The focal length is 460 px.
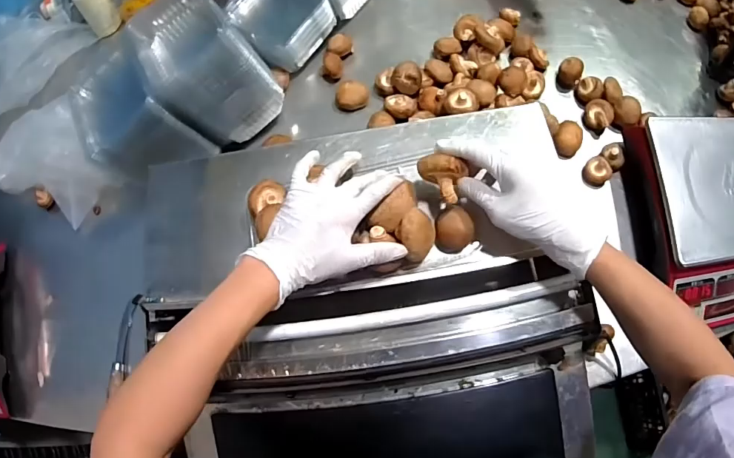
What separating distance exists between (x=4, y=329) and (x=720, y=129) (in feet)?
4.092

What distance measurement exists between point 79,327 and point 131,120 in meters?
0.368

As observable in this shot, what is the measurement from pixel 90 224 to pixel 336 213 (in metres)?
0.534

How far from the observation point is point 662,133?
0.528m

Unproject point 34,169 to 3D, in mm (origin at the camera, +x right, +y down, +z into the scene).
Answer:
(-602, -85, 657)

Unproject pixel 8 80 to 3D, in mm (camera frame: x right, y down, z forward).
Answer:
(-847, -312, 779)

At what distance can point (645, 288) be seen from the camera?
0.349m

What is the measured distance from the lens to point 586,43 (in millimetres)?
716

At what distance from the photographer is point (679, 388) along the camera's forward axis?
33.8 centimetres

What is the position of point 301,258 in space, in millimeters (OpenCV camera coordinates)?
(-58, 26, 398)

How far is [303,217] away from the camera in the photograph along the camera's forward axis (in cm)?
41.5

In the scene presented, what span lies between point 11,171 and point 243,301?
0.675m

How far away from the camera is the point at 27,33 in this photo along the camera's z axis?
74.8cm

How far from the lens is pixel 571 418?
1.496 ft

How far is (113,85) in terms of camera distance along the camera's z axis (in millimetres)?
542

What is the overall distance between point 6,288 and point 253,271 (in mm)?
657

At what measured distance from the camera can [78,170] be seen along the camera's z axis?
63.8 cm
